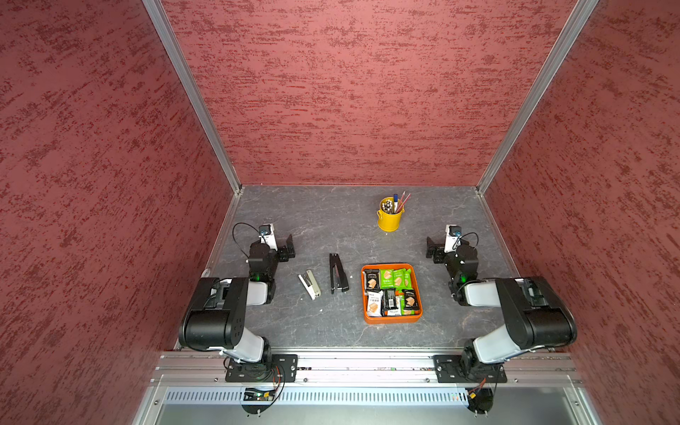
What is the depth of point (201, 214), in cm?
99.1
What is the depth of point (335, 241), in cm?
104.2
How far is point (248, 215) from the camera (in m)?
1.125
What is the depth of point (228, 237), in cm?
106.9
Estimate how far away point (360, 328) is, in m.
0.834
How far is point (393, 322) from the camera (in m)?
0.841
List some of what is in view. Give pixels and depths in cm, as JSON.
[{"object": "black stapler", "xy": [339, 279], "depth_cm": 91.1}]
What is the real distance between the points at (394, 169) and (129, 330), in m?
1.066
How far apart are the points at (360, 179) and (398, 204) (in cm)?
28.0
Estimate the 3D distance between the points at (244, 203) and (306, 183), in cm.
29.6
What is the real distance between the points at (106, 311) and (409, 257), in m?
0.897
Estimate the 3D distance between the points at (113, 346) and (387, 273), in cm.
77.7
